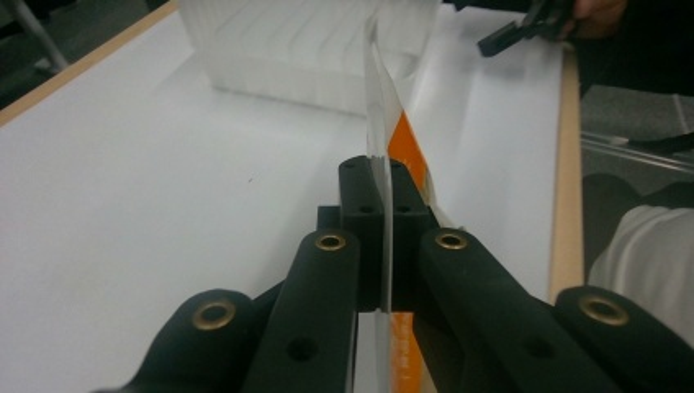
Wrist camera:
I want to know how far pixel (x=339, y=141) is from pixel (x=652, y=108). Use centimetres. 168.2
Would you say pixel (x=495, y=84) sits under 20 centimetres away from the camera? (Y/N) N
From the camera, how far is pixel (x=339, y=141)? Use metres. 0.329
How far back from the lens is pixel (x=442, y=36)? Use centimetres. 44.8
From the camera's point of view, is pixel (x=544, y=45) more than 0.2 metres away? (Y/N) Y
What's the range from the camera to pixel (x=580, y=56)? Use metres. 0.433
